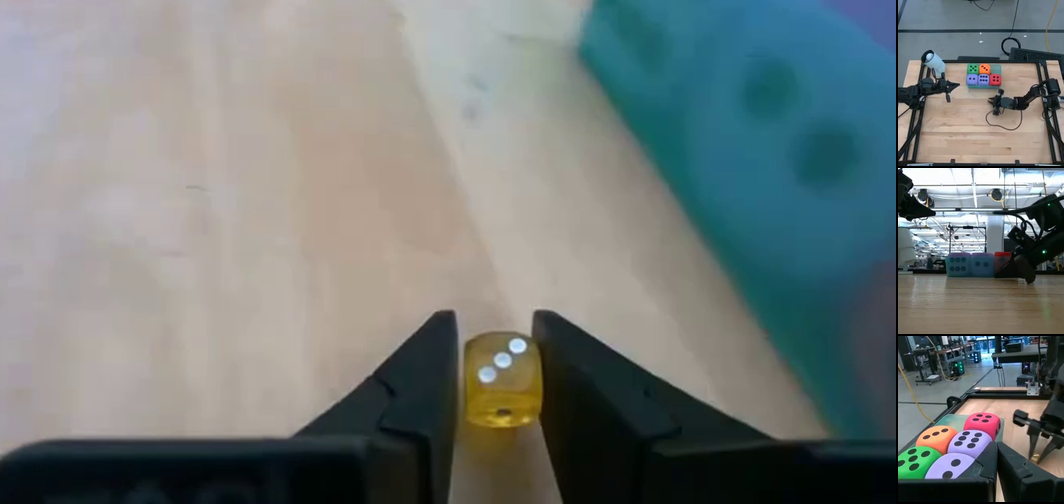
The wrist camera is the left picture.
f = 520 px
Which is farther out, the small yellow translucent die near (499, 383) or pixel (799, 127)? Format: JSON -> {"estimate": "pixel (799, 127)"}
How far is pixel (243, 302) from where the picture was taken in millimetres? Format: JSON -> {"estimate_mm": 106}
Say the depth of pixel (127, 142). Use millimetres. Format: JSON -> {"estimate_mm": 124}
From where this photo was taken, how far away is pixel (697, 400) in millimetres? Format: JSON -> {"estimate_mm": 67}
Measured from the camera, is pixel (104, 189) farther than pixel (12, 314)? Format: JSON -> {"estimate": true}
